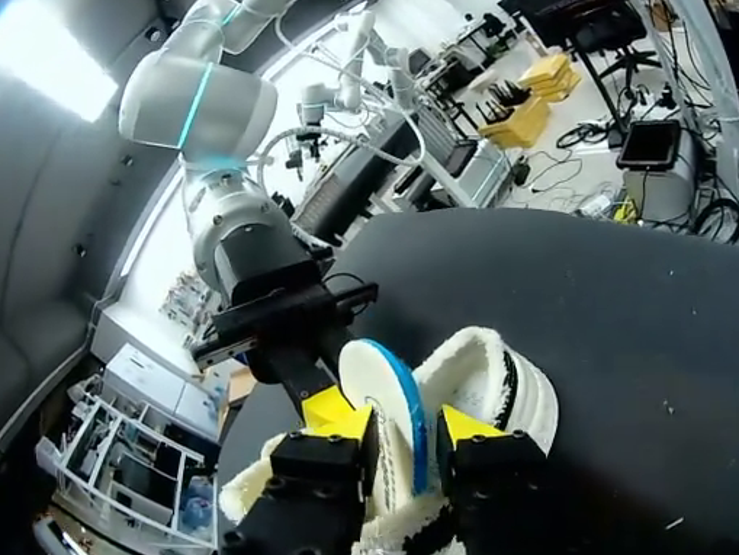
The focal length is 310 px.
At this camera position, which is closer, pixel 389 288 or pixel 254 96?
pixel 254 96

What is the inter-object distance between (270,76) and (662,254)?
197.34 inches

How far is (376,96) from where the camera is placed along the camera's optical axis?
1.717m

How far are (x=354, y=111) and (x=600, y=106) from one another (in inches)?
62.30

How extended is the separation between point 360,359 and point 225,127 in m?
0.236

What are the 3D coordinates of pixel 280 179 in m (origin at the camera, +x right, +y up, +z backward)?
(-1.184, 1.287, -3.790)

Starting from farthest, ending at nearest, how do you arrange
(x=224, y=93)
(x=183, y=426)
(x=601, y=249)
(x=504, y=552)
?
(x=183, y=426), (x=224, y=93), (x=601, y=249), (x=504, y=552)

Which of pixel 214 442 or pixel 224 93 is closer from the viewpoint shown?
pixel 224 93

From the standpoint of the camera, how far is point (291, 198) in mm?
3735

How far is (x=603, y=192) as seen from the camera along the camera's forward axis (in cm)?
105.5

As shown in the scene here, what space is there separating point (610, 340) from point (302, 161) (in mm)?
2037

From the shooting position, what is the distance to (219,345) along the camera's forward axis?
0.537 ft

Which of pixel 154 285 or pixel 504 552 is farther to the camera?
pixel 154 285

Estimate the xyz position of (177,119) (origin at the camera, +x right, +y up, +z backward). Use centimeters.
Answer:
(-17.6, 14.2, -20.9)

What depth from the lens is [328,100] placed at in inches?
47.08

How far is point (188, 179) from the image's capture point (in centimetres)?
26.8

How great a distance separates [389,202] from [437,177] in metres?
0.855

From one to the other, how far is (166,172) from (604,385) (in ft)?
16.629

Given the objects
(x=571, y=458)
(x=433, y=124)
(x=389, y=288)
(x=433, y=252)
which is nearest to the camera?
(x=571, y=458)

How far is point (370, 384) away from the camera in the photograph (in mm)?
125

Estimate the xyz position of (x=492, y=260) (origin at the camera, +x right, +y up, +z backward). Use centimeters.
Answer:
(10.2, 1.5, -24.0)

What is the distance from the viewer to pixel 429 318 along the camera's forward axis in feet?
0.866

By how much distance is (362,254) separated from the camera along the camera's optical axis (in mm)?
509
